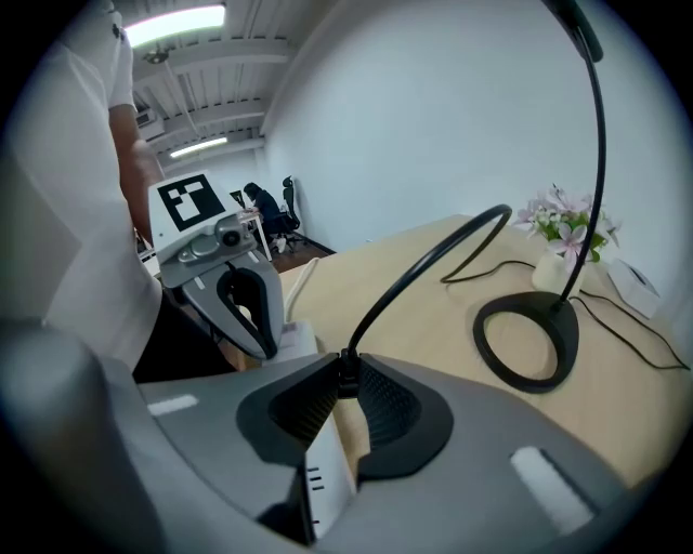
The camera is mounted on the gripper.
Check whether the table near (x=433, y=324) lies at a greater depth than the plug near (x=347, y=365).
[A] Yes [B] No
A
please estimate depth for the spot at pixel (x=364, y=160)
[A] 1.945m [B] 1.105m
B
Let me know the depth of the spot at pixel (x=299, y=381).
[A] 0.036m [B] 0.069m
B
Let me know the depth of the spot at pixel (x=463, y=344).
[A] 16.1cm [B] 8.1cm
A
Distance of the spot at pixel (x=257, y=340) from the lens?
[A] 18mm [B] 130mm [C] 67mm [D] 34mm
B
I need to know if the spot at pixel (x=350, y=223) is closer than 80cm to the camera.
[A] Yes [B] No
B
